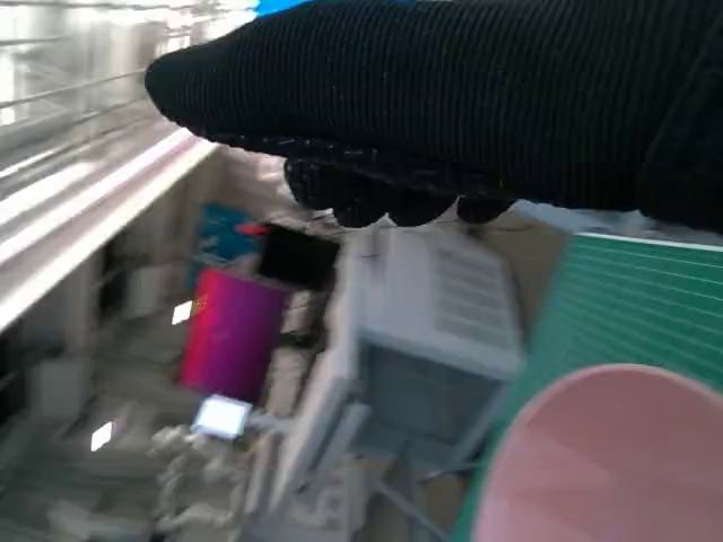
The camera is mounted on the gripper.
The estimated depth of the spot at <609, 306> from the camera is 411 millimetres.
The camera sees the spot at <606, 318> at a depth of 409 millimetres.
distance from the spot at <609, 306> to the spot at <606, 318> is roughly 12 millimetres
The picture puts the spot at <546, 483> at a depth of 235 millimetres.
